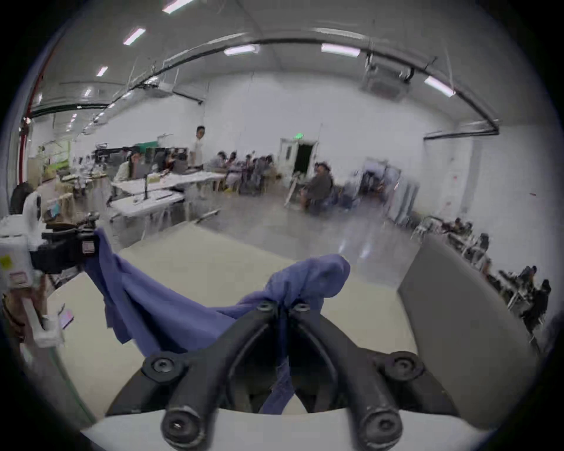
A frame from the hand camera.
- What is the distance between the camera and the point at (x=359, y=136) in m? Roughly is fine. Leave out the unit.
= 5.6
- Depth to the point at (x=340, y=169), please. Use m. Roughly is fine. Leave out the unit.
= 6.3
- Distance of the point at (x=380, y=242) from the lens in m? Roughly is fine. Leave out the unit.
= 3.9
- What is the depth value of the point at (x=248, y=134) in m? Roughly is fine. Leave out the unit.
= 6.6
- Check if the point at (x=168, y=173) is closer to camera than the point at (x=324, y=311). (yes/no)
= no
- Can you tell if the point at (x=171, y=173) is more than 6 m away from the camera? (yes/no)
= no
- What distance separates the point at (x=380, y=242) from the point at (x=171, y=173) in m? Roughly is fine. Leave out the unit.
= 5.0
